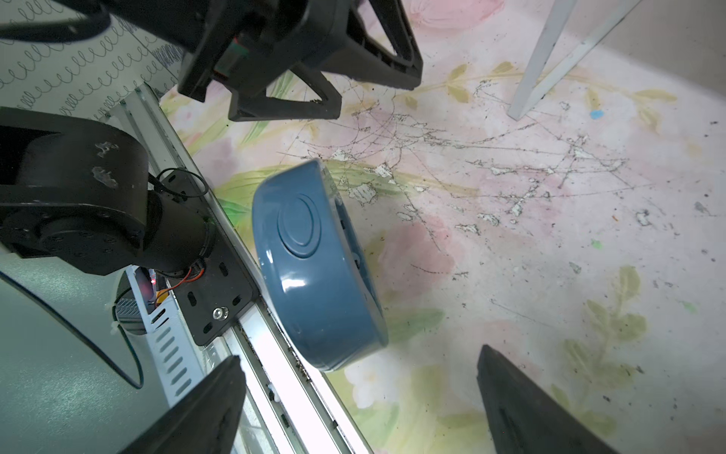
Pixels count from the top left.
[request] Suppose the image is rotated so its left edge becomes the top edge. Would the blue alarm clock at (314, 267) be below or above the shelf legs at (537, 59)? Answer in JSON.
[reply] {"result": "above"}
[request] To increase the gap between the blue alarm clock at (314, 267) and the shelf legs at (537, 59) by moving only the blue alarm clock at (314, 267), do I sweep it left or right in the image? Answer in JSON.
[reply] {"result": "left"}
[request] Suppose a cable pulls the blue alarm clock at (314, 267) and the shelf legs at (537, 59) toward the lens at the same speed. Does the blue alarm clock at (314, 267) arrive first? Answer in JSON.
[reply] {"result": "yes"}
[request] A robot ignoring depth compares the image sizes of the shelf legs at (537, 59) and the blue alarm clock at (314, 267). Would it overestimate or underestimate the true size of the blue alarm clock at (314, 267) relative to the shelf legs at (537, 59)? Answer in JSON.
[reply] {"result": "overestimate"}
